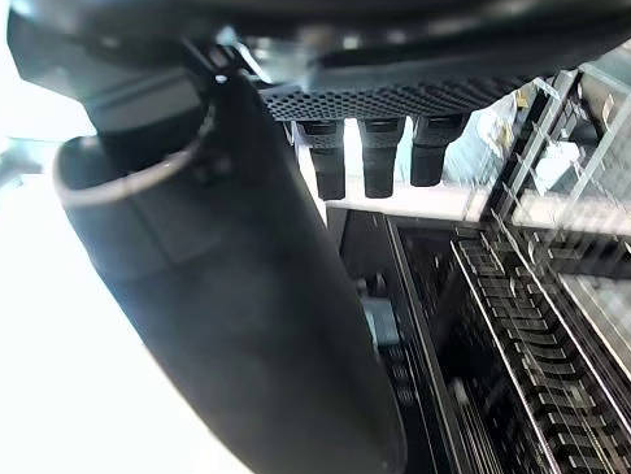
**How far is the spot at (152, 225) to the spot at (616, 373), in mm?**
~572 mm

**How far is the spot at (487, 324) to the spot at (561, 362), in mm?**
~95 mm

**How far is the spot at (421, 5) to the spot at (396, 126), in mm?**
~86 mm

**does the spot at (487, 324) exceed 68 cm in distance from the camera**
No

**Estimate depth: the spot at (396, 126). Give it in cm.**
It's about 12.7 cm away.

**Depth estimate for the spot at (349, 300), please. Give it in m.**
Somewhere near 0.072 m.

